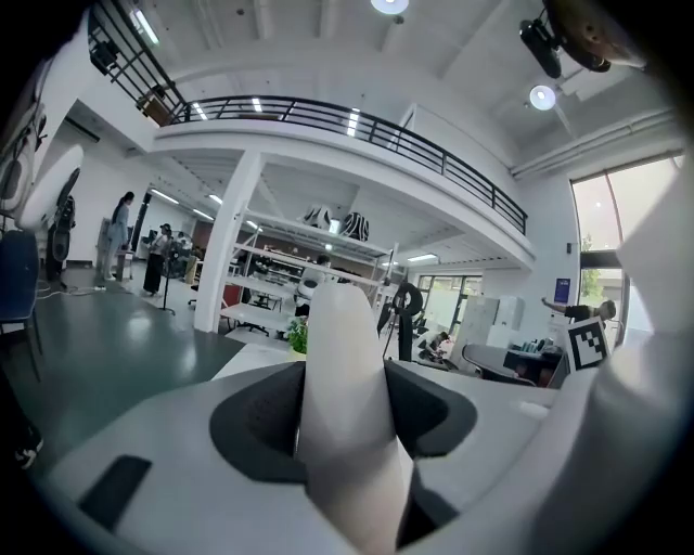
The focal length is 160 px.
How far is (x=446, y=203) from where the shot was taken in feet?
6.259

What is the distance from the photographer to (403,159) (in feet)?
5.667

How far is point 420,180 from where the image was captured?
1.842 metres

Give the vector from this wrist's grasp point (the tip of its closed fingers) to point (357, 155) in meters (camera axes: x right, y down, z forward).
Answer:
(0.119, -1.566, 1.611)

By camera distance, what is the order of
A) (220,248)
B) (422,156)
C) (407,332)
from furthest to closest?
(422,156), (220,248), (407,332)

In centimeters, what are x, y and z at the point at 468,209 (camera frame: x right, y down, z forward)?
(178.4, -101.7, 196.7)

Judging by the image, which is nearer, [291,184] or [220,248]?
[220,248]

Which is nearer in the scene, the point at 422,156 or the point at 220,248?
the point at 220,248

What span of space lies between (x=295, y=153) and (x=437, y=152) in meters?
2.235

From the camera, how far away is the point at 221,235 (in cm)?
153.7

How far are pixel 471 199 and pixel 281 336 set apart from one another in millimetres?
3801

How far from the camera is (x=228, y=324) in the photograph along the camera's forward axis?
2.344m

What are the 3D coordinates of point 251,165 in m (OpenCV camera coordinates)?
(-1.137, -1.354, 1.551)

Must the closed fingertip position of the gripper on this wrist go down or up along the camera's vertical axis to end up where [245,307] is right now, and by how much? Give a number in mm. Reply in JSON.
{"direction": "down", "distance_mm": 353}

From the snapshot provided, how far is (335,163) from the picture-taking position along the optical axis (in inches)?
66.66

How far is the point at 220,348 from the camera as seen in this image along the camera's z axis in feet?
4.667

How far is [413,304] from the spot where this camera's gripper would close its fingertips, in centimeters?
74.7

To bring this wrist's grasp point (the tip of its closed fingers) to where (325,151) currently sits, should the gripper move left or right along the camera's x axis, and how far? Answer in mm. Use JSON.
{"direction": "left", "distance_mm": 261}

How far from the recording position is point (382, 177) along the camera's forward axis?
5.823ft

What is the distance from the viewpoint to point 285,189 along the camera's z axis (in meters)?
2.859

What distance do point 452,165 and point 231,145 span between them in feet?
10.760

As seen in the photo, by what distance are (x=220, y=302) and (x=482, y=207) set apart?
379.3cm

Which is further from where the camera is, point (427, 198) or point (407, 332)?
point (427, 198)

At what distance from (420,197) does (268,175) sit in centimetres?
251.7

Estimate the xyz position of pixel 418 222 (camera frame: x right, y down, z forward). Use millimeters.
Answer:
(1302, -1035, 2777)

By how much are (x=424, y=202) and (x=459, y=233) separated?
1.045m

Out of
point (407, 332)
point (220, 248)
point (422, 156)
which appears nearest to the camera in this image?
point (407, 332)
